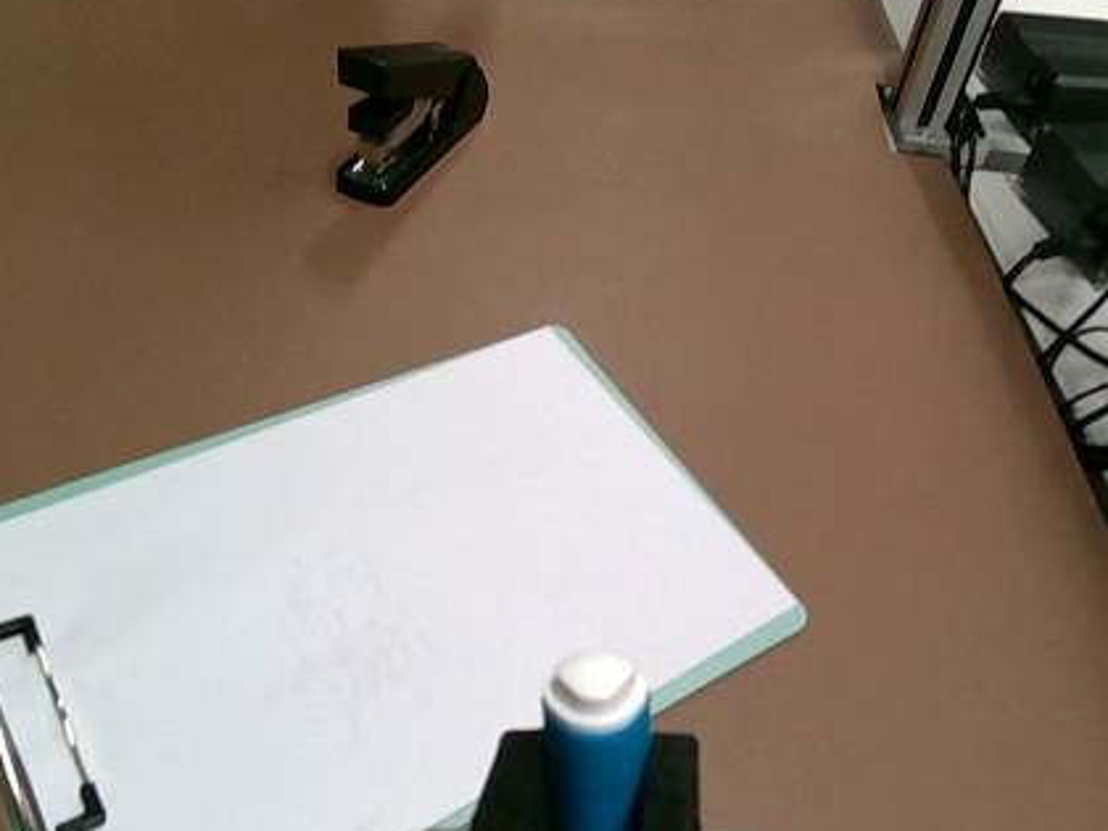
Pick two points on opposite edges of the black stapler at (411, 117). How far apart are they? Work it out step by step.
True size ≈ 8.4 cm
Endpoints: (410, 189), (413, 46)
Size in the image = √((413 - 410)² + (189 - 46)²) = 143 px
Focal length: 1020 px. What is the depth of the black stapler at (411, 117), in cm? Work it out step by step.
Depth = focal length × true size / size in the image = 1020 × 8.4 / 143 = 59.9 cm
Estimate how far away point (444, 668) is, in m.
0.416
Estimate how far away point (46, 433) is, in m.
0.463
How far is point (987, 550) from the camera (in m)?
0.515
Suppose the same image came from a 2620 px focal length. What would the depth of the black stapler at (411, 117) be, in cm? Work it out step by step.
Depth = focal length × true size / size in the image = 2620 × 8.4 / 143 = 153.9 cm
